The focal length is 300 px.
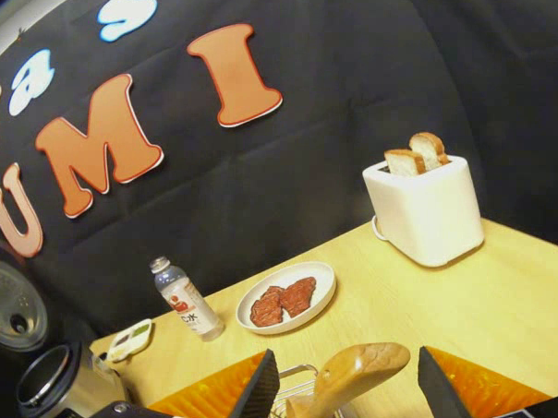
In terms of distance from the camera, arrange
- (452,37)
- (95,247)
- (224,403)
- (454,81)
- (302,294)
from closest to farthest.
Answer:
(224,403) < (302,294) < (452,37) < (454,81) < (95,247)

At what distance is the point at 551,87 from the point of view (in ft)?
1.244

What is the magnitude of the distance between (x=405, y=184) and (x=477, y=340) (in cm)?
24.9

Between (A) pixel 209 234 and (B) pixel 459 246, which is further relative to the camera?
(A) pixel 209 234

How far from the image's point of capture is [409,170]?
39.9 cm

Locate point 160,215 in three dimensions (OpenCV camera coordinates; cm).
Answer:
(-31.6, 1.6, 73.7)

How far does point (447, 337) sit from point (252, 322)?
33.8cm

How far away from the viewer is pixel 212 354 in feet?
1.519

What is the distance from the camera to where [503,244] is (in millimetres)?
364

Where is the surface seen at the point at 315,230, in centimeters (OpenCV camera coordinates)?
(9.6, 6.4, 77.6)

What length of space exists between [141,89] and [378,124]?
629mm

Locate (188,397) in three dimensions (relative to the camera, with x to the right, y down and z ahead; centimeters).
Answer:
(-4.1, 8.2, 9.2)

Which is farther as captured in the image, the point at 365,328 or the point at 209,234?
the point at 209,234

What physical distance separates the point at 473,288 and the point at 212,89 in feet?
2.376

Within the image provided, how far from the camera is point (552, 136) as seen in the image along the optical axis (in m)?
0.434

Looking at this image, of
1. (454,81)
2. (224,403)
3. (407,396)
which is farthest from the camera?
(454,81)

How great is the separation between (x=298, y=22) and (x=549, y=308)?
85.6 cm

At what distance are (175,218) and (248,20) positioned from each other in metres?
0.616

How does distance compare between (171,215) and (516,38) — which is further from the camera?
(171,215)

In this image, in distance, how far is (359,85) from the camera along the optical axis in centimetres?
68.0

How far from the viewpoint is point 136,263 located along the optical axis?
0.754 meters

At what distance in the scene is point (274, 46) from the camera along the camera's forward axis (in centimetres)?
65.4

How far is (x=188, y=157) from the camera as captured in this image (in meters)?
0.711
